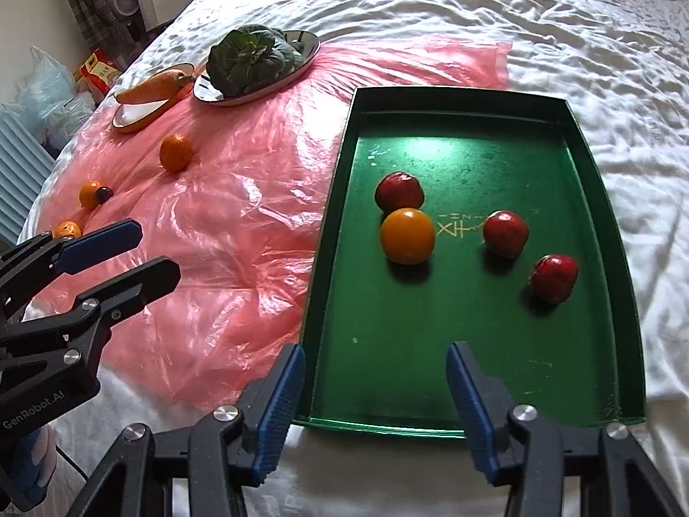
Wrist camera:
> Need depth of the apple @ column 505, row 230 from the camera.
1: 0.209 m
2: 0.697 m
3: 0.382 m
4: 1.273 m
1
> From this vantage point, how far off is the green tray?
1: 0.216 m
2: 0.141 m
1
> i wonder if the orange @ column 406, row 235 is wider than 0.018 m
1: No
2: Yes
2
